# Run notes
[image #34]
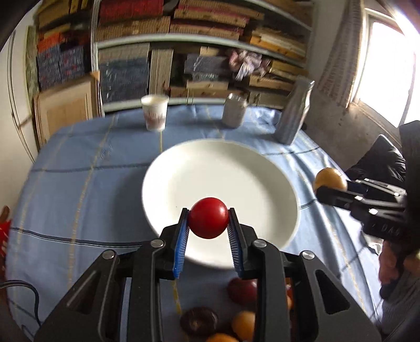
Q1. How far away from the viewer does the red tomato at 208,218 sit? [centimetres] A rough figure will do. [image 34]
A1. It's about 10 cm away.

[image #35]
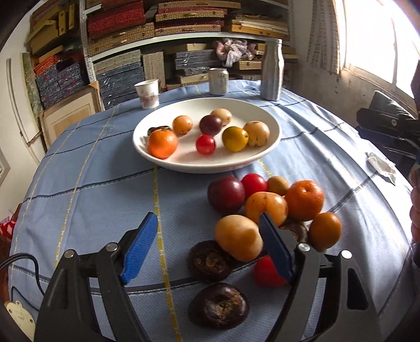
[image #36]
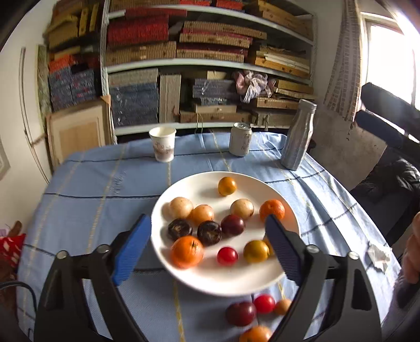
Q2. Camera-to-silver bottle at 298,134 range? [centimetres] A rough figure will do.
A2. It's about 40 cm away.

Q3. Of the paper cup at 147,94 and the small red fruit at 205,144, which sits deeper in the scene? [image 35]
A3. The paper cup is the more distant one.

